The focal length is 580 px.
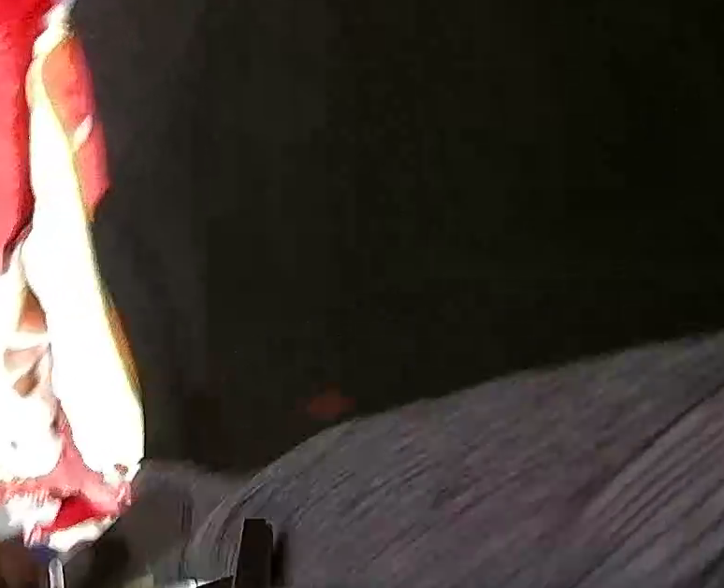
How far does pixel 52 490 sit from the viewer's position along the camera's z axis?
112.2 cm

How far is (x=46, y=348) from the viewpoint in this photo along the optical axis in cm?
84.4

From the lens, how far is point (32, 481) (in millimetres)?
1130

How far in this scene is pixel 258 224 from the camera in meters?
0.156

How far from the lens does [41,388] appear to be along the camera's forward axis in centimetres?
87.4

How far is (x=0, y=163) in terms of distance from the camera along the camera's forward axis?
0.575 metres

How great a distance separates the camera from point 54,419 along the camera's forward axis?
914 millimetres

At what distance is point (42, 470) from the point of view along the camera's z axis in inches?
39.57
